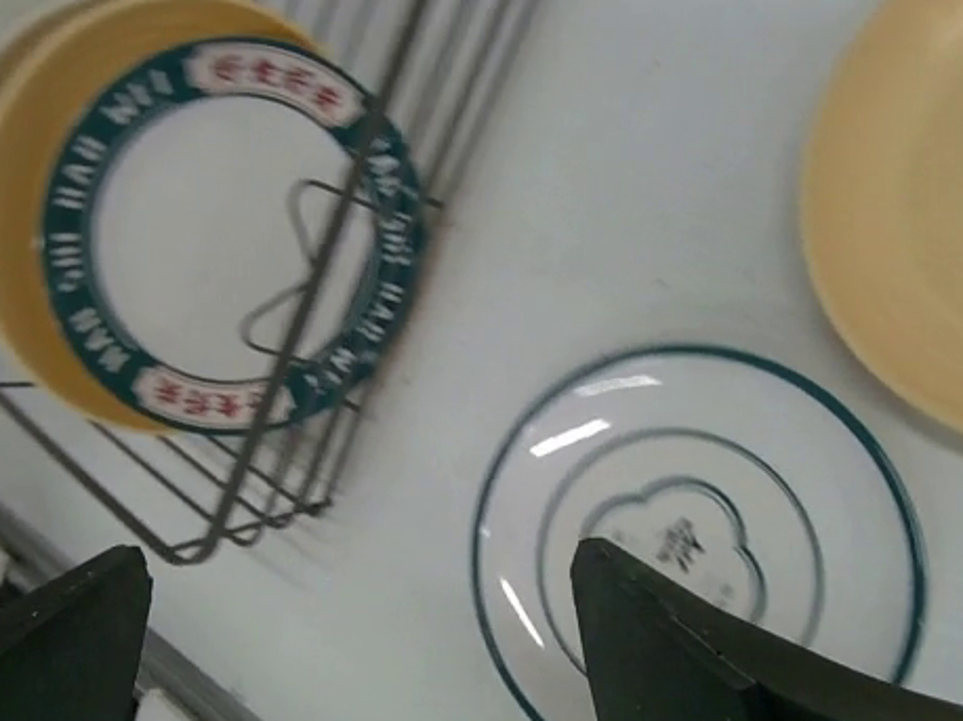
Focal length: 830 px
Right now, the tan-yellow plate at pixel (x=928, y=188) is 26.1 cm from the gripper tips.
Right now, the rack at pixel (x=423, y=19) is 38.4 cm from the gripper tips.
